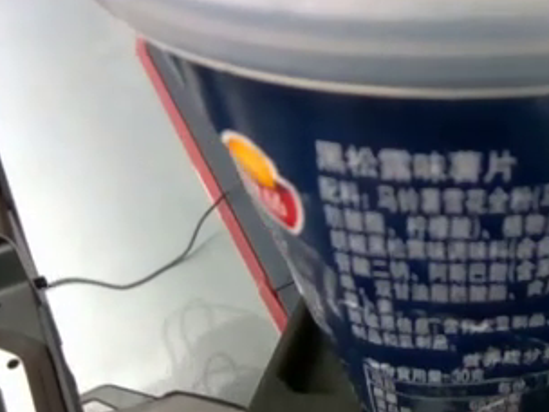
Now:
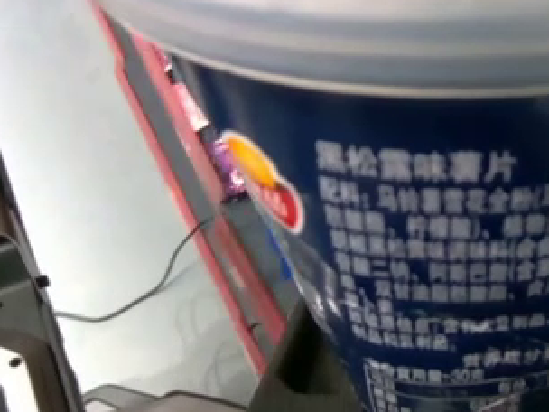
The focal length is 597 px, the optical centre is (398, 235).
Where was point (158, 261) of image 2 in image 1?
[181, 230]
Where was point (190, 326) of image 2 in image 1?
[211, 295]
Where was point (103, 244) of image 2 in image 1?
[126, 215]
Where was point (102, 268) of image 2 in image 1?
[124, 237]
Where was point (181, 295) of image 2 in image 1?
[203, 265]
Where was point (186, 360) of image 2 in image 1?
[208, 328]
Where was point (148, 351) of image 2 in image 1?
[170, 318]
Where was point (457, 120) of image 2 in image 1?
on the gripper
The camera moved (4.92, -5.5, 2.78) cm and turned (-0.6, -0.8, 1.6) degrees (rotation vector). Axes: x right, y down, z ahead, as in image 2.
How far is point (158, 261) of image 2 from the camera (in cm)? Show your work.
In image 1: (181, 230)
Lens distortion: small
With the camera's turn undone = (181, 230) rotated by (0.6, 0.8, -1.6) degrees = (190, 230)
Disparity in x = 190 - 158 = 32 px
Pixels from centre = 190 - 398 = -208 px
Depth = (focal length * move right - pixels from centre * move ahead) / disparity = (597 * 4.92 - (-208) * 2.78) / 32 = (2937.24 - (-578.24)) / 32 = 3515.48 / 32 = 109.9 cm
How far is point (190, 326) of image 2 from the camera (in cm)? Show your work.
In image 1: (211, 295)
Lens distortion: small
With the camera's turn undone = (211, 295) rotated by (0.6, 0.8, -1.6) degrees = (222, 294)
Disparity in x = 222 - 190 = 32 px
Pixels from centre = 222 - 398 = -176 px
Depth = (focal length * move right - pixels from centre * move ahead) / disparity = (597 * 4.92 - (-176) * 2.78) / 32 = (2937.24 - (-489.28)) / 32 = 3426.52 / 32 = 107.1 cm
